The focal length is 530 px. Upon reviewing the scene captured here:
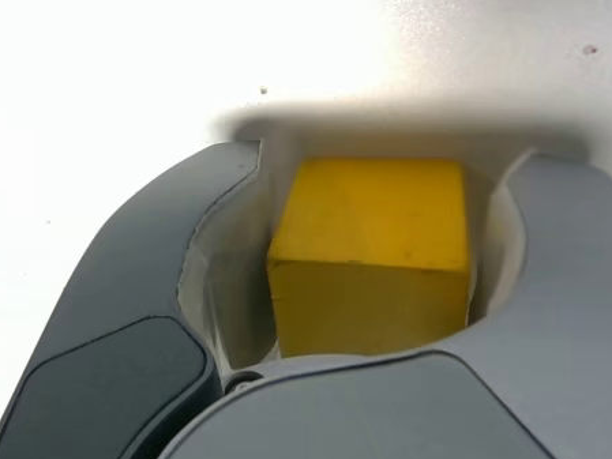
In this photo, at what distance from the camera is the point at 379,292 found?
110 millimetres

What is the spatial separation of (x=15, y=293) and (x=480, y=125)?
0.179 m

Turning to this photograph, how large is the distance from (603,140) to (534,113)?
0.017 m

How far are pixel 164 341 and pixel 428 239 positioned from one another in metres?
0.061

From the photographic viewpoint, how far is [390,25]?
0.115 meters

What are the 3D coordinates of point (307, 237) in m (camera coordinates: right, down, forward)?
(0.000, 0.002, 0.113)

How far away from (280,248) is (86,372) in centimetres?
5.1

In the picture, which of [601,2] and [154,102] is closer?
[601,2]

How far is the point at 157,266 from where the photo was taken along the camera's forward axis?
3.25 inches

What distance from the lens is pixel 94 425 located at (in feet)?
0.205

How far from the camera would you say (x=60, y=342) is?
0.236ft

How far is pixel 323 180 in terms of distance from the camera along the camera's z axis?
0.421 feet

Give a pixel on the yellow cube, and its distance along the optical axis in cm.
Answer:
[376, 254], 10.9 cm

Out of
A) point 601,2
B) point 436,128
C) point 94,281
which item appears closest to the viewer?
point 94,281

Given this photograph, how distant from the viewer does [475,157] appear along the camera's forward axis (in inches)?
5.18

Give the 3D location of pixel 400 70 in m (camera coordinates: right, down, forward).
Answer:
(0.021, -0.036, 0.121)

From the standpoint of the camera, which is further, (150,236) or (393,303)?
(393,303)

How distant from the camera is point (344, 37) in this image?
0.118 m
